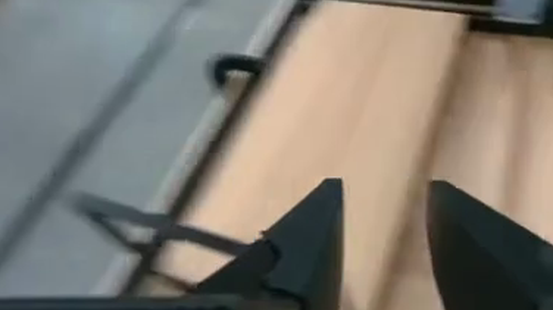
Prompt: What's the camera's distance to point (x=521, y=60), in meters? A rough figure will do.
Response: about 0.55 meters

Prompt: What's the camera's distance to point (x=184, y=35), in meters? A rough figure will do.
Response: about 2.15 meters

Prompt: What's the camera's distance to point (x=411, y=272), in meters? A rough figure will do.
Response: about 0.44 meters

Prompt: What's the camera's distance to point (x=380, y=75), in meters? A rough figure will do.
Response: about 0.53 meters

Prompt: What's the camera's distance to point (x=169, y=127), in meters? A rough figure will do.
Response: about 1.84 meters

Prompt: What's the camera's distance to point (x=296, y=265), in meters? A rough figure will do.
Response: about 0.07 meters

